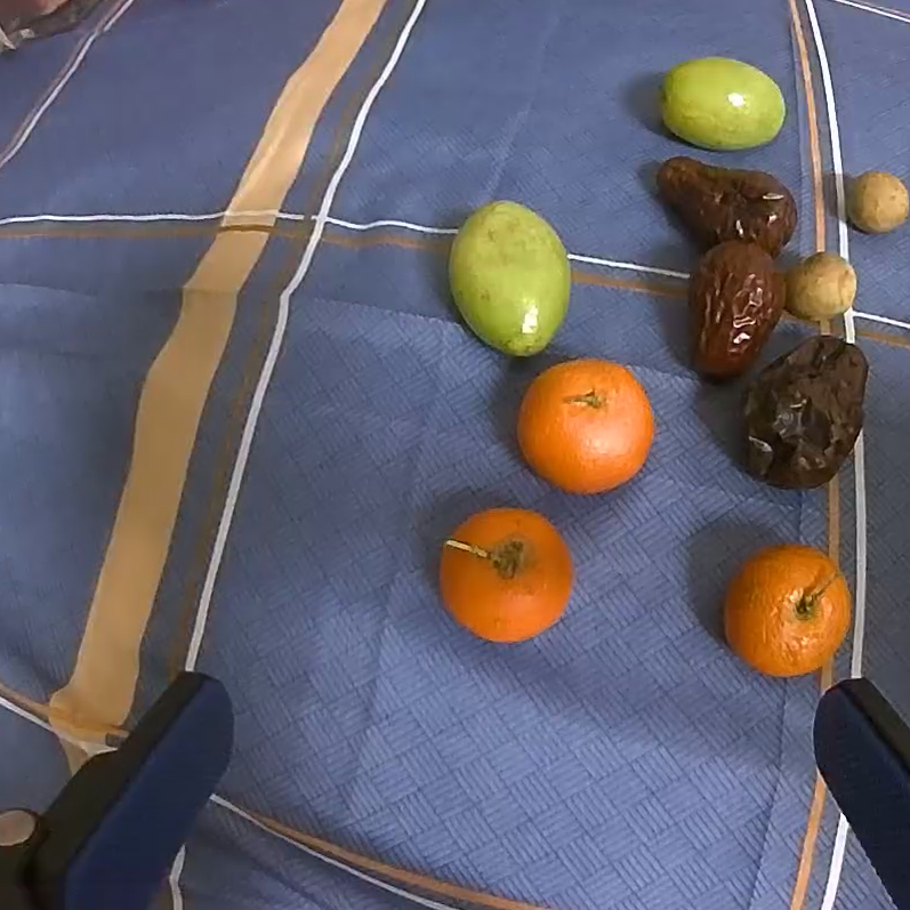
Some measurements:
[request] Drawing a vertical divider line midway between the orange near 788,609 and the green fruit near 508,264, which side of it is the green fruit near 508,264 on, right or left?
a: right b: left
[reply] b
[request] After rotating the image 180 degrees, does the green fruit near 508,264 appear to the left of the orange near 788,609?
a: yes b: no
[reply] b
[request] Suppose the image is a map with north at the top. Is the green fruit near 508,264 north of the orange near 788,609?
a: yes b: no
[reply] a
